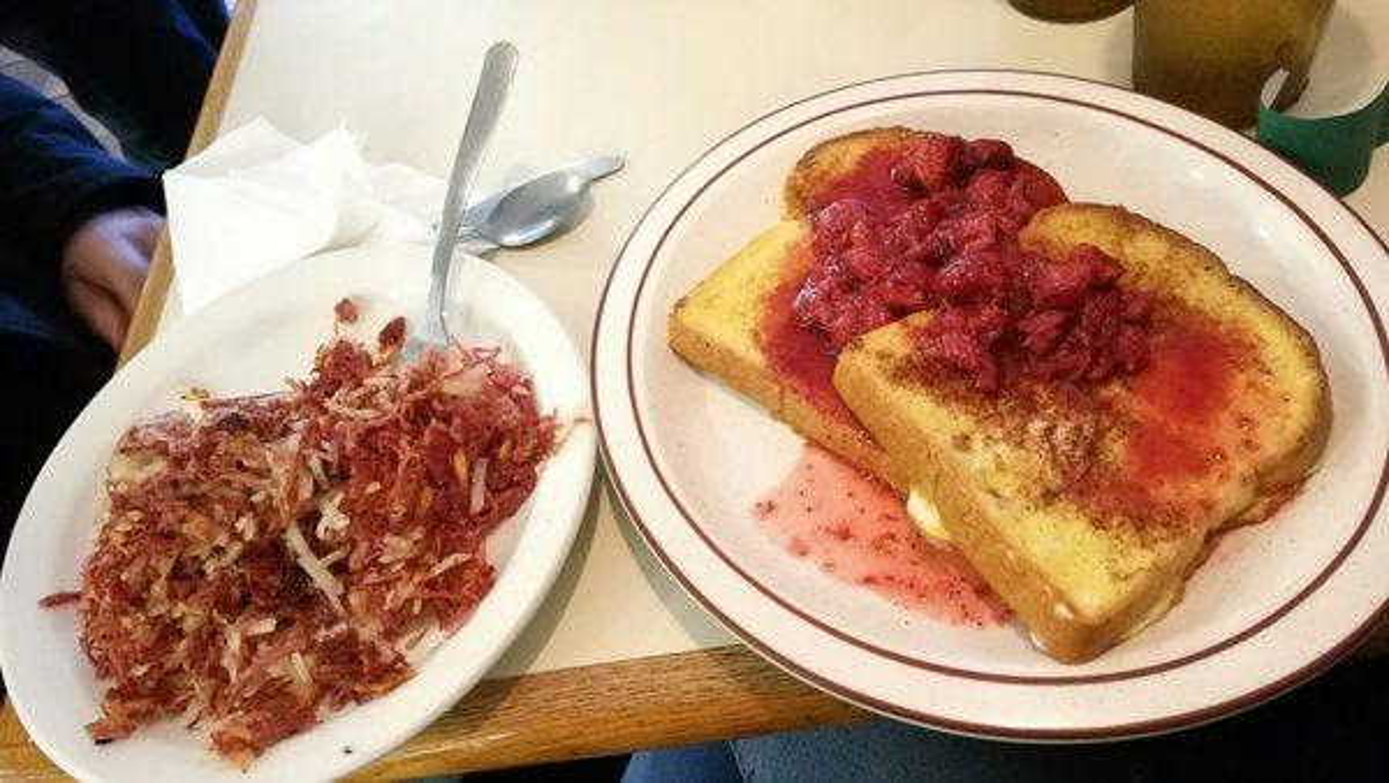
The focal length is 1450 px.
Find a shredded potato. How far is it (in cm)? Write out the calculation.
Location: (304, 540)
Edges: (91, 726), (526, 383)
Size in pixels = sqrt((526 - 91)^2 + (726 - 383)^2) = 554 px
Physical size ≈ 16.9 cm
Depth = focal length * physical size / size in pixels = 1450 * 16.9 / 554 = 44.2 cm
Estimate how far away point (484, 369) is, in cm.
48.2
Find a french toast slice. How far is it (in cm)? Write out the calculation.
Location: (1107, 445)
Edges: (936, 506), (1316, 357)
Size in pixels = sqrt((1316 - 936)^2 + (506 - 357)^2) = 408 px
Physical size ≈ 11.8 cm
Depth = focal length * physical size / size in pixels = 1450 * 11.8 / 408 = 41.9 cm
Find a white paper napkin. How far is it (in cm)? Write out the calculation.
Location: (285, 207)
Edges: (170, 225), (441, 181)
Size in pixels = sqrt((441 - 170)^2 + (225 - 181)^2) = 275 px
Physical size ≈ 10.7 cm
Depth = focal length * physical size / size in pixels = 1450 * 10.7 / 275 = 56.4 cm
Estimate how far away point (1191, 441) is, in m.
0.419
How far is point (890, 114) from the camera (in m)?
0.526
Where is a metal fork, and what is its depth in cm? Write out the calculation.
Location: (459, 195)
Edges: (415, 357), (503, 42)
Size in pixels = sqrt((503 - 415)^2 + (357 - 42)^2) = 327 px
Physical size ≈ 12.1 cm
Depth = focal length * physical size / size in pixels = 1450 * 12.1 / 327 = 53.7 cm
